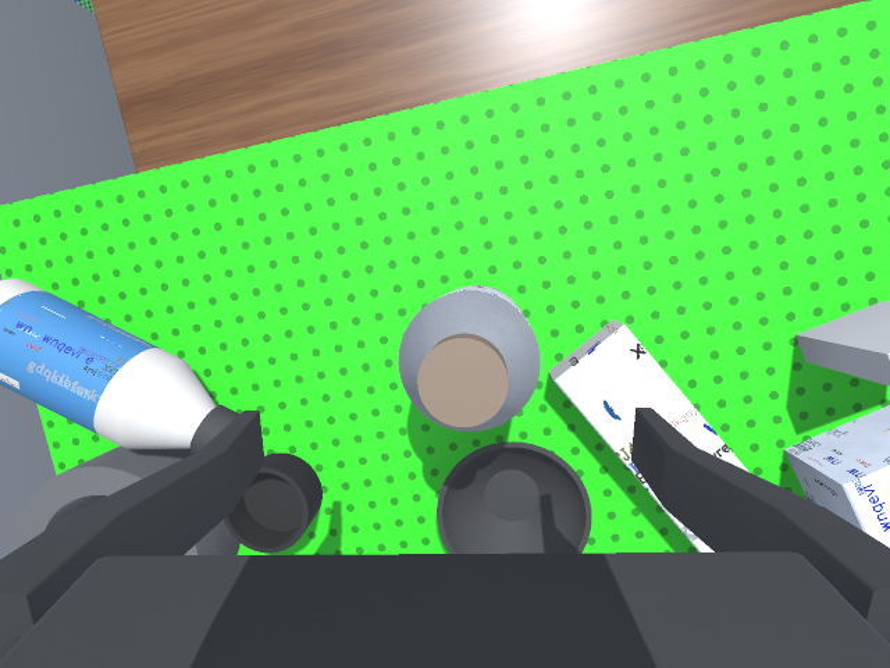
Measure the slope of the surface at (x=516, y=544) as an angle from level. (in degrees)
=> 44 degrees
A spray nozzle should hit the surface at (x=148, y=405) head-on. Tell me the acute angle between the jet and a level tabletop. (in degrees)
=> 56 degrees
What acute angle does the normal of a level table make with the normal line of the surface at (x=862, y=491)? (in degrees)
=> 0 degrees
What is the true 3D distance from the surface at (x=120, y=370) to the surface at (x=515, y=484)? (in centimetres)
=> 22.3 centimetres
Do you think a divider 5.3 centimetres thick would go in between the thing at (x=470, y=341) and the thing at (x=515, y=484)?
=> no
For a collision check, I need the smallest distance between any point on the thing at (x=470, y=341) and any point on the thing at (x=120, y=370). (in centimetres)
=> 10.9 centimetres
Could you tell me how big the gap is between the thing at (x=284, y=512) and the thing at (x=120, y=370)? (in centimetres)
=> 1.2 centimetres
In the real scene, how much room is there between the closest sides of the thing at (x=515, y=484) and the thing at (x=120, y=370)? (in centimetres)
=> 11.9 centimetres
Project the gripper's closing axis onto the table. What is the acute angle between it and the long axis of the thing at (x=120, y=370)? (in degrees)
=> 26 degrees
